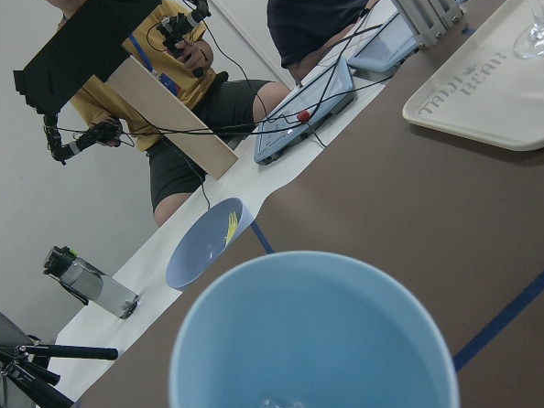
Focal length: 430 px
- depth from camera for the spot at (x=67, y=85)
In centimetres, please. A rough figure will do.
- approx. 105cm
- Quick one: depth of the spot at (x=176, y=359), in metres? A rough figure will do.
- approx. 0.17m
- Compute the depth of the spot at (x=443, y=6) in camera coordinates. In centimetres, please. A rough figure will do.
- approx. 58cm
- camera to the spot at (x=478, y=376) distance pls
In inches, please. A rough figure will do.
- approx. 11in
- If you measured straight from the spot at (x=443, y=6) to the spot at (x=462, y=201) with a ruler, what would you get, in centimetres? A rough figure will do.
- approx. 34cm
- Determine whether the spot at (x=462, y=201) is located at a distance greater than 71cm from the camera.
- no
